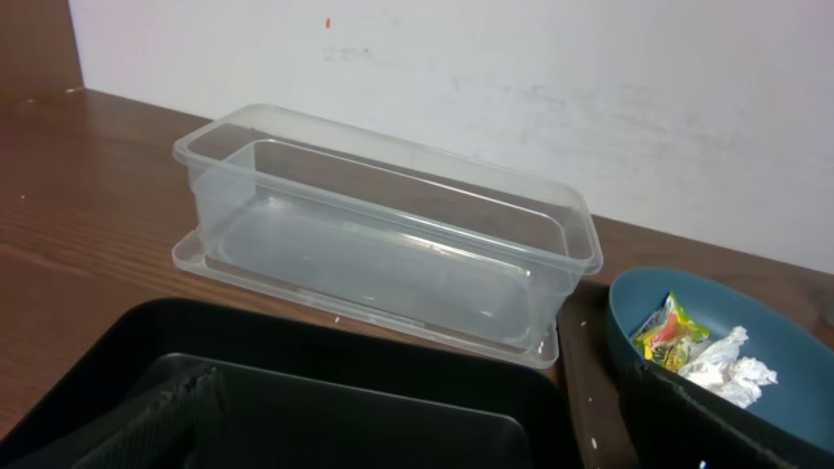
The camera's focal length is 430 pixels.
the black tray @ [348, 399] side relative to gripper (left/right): Left
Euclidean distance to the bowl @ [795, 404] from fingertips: 41.2 centimeters
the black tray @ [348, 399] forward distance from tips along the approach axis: 12.8 centimeters
